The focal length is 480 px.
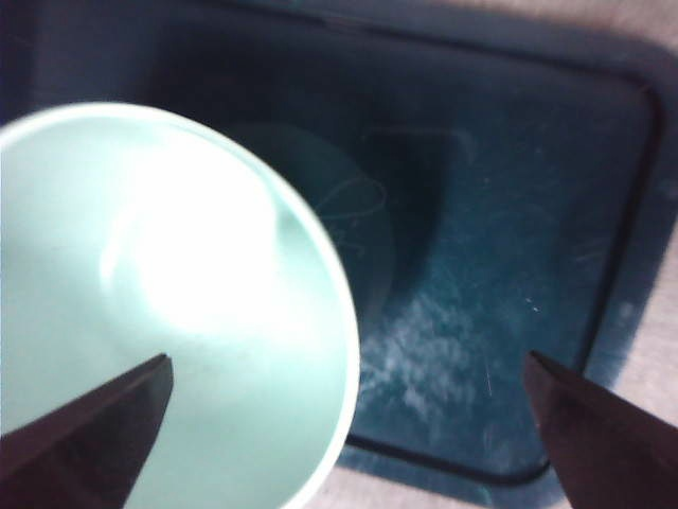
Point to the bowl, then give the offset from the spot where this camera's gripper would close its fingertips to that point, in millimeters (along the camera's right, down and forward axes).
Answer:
(160, 287), offset (-70, -17, 53)

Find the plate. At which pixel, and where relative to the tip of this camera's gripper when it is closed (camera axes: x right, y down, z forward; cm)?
(254, 350), offset (-3.5, 0.6, 5.1)

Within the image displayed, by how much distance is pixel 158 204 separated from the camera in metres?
0.17

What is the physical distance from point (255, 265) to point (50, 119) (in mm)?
77

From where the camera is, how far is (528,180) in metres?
0.15

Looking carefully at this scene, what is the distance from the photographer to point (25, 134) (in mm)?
117

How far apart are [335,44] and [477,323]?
0.339 feet

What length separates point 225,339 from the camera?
6.96 inches

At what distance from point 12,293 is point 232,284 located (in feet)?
0.22

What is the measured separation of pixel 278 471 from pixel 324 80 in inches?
4.72

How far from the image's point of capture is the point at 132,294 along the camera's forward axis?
174mm

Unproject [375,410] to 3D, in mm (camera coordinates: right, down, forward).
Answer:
(10, 58, 175)

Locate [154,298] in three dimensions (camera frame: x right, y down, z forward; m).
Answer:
(-0.071, 0.017, 0.177)

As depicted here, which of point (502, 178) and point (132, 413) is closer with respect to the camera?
point (132, 413)

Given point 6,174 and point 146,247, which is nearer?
point 6,174

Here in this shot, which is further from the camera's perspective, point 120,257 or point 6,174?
point 120,257

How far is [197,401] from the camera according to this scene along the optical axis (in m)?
0.17

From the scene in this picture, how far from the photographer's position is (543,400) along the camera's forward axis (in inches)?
4.34

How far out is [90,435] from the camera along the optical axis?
90mm
